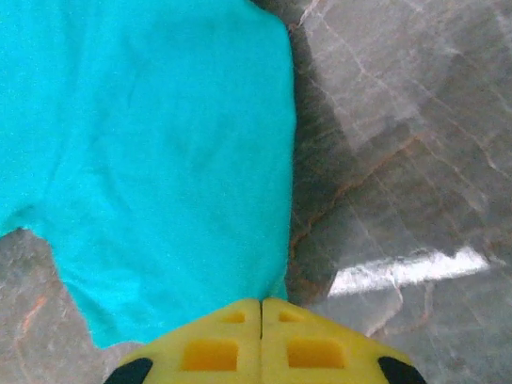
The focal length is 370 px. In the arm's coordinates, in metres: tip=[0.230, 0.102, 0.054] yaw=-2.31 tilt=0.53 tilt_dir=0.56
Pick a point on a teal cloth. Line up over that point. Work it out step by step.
Teal cloth: pixel (125, 109)
Spot straight below the gripper: (322, 246)
Gap right in the picture ≈ -0.085 m
Gap up in the picture ≈ 0.043 m
Picture right, in the arm's axes = (cos(yaw), sin(yaw)) = (cos(-2.31), sin(-2.31)) = (-0.674, -0.739)
Picture up, in the arm's axes = (-sin(yaw), cos(yaw)) = (0.739, -0.674)
Move = gap right × picture right + gap up × picture up = -0.085 × (-0.674, -0.739) + 0.043 × (0.739, -0.674) = (0.089, 0.034) m
Target = tip + move = (0.230, 0.102) + (0.089, 0.034) = (0.319, 0.136) m
Length of the move = √(0.089² + 0.034²) = 0.095 m
Lined up already (within 0.02 m)? 0.095 ≥ 0.02, so no
